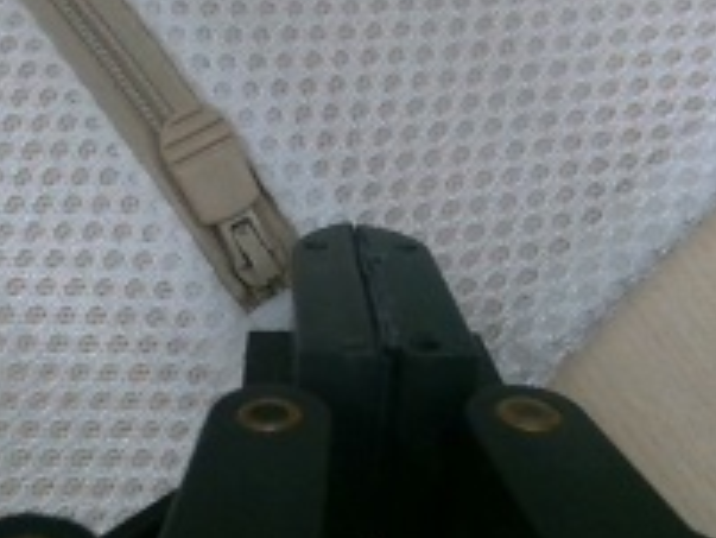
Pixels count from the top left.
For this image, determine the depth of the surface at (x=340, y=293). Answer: 0.081 m
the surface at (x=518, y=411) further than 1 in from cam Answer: yep
